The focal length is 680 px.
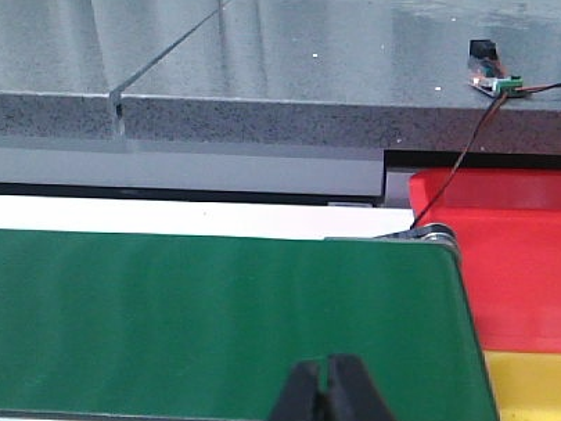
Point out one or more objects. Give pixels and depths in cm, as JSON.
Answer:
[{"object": "green conveyor belt", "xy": [159, 327], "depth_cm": 32.1}]

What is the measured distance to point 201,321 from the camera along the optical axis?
12.74 inches

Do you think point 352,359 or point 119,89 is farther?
point 119,89

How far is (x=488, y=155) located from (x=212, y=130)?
0.762 ft

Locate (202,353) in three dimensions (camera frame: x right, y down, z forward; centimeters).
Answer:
(-3.4, 6.3, 30.3)

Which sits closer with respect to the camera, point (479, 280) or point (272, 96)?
point (479, 280)

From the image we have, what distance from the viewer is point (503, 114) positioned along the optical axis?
0.539 meters

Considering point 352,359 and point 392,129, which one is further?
point 392,129

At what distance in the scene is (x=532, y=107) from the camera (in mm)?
538

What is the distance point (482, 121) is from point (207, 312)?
312 mm

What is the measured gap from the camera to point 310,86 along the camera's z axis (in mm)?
597

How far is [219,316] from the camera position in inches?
12.91

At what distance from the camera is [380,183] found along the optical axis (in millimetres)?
597

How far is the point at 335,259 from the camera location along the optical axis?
1.218 feet

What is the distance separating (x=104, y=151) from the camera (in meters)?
0.600

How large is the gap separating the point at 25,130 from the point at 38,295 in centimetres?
28.2

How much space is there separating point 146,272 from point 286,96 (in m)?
0.254

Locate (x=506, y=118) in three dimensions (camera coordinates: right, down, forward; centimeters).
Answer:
(18.1, -7.4, 54.0)
